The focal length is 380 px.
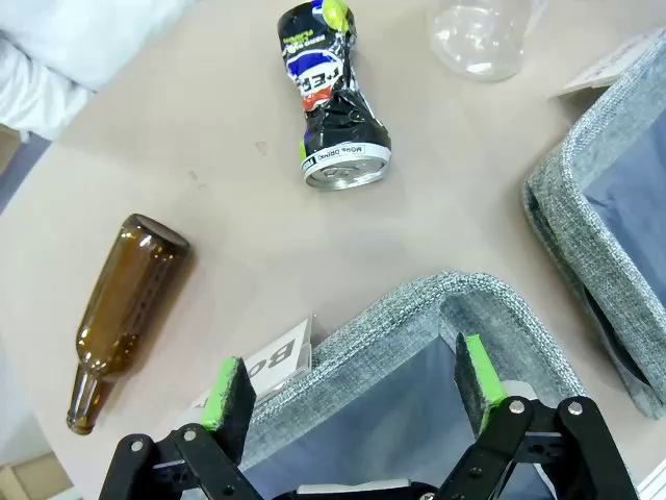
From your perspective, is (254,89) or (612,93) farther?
(254,89)

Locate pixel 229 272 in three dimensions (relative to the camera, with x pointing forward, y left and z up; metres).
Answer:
(0.267, 0.076, -0.012)

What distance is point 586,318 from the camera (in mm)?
223

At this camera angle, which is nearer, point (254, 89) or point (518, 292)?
point (518, 292)

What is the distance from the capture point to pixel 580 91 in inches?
9.29

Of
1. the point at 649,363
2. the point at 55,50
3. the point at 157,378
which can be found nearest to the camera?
the point at 649,363

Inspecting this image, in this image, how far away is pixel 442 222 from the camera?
247 mm

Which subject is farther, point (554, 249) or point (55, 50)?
point (55, 50)

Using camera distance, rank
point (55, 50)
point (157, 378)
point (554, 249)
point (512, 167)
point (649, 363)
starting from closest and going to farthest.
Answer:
point (649, 363)
point (554, 249)
point (512, 167)
point (157, 378)
point (55, 50)

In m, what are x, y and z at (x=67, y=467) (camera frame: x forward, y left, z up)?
(0.281, 0.282, -0.224)

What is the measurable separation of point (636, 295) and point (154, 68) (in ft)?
1.333

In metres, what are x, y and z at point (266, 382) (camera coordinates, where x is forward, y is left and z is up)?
(0.182, 0.034, -0.064)

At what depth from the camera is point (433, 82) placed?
0.842ft

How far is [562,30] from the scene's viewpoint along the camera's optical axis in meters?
0.243

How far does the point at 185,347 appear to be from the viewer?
26.8 centimetres

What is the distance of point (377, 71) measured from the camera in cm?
26.4

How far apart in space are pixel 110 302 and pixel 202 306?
0.069 m

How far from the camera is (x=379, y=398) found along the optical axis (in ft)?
0.775

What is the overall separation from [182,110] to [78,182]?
129 millimetres

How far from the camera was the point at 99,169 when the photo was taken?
0.977ft

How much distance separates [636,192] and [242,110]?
1.029 ft

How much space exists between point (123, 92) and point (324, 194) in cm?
23.3

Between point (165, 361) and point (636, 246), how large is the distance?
369 mm
